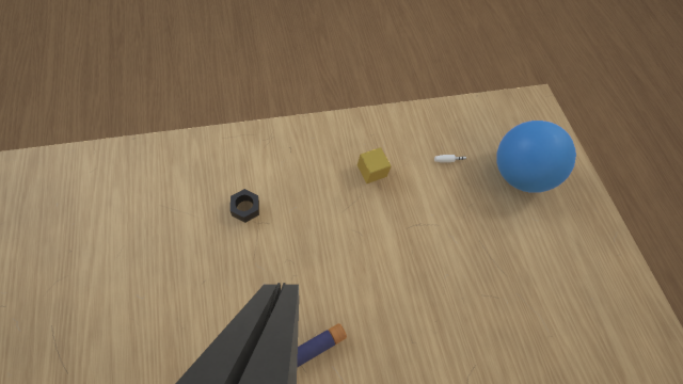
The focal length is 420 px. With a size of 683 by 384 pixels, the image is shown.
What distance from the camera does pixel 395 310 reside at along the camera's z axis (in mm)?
373

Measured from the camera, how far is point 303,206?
40.8 centimetres

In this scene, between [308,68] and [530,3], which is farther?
[530,3]

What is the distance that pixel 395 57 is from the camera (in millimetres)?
1670

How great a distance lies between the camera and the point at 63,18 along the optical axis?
157.8 centimetres

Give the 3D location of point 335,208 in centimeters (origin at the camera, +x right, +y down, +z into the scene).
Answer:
(-0.6, 1.6, 41.1)

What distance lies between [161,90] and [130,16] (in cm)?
39.3

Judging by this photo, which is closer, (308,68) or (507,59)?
(308,68)

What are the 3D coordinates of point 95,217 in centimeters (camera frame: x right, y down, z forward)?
(-22.6, 2.3, 38.2)

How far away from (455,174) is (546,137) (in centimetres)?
9.6

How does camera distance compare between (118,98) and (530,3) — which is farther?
(530,3)

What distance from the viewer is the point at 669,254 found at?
4.599ft

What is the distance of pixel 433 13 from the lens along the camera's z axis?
1.809 m

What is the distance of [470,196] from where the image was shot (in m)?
0.433

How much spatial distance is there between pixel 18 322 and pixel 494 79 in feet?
5.559

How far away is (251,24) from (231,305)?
1.542 m

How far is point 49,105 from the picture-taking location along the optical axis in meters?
1.405

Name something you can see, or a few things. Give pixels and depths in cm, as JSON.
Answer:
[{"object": "nut", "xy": [242, 197], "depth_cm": 39.7}, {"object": "cube", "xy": [374, 165], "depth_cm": 41.0}, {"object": "marker", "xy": [320, 344], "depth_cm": 34.0}, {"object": "ball", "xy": [536, 156], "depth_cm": 38.6}, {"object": "plug", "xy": [447, 158], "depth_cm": 44.2}]
